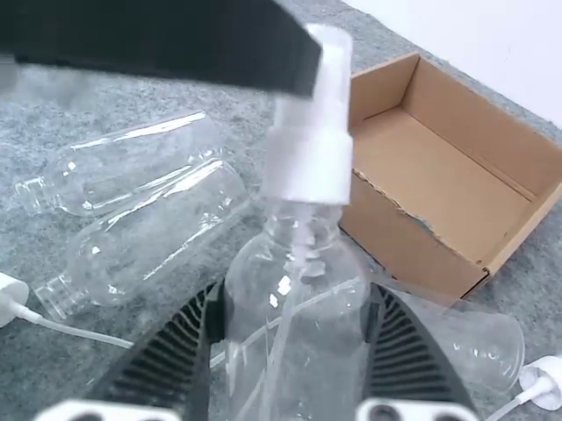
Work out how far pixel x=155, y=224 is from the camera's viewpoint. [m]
0.248 m, roughly.
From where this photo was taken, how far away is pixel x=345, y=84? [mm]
The depth is 101 mm.
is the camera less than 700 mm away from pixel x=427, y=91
Yes
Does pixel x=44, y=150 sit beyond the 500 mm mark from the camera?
No
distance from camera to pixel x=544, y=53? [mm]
The depth is 391 mm.
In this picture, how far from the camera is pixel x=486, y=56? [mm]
Somewhere near 431 mm.
